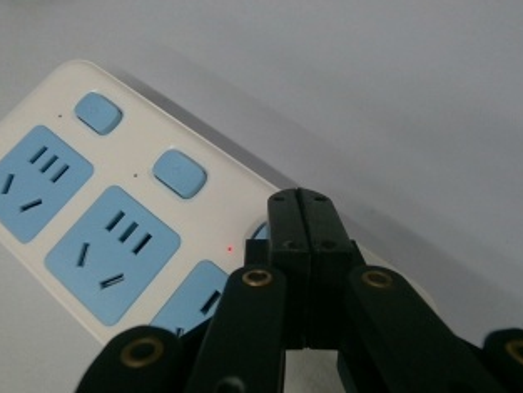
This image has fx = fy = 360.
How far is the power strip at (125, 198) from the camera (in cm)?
11.6
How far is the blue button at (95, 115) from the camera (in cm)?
13.5
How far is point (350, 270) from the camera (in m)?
0.07
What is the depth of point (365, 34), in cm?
16.6
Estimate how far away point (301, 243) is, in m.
0.08
